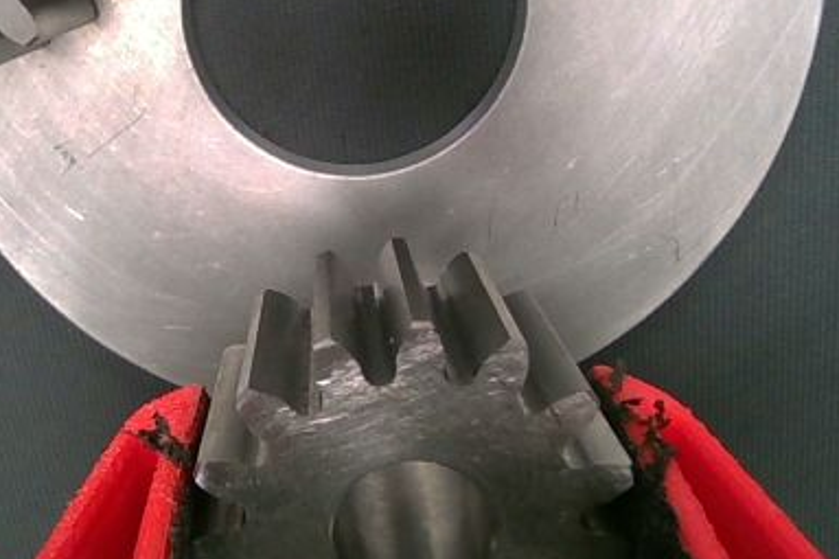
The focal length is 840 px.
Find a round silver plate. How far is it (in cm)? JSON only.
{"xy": [640, 213], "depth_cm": 13.3}
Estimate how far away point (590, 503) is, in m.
0.078
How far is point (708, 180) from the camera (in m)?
0.131
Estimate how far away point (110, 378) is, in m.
0.149
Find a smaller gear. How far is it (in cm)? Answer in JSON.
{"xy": [404, 509], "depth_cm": 8.3}
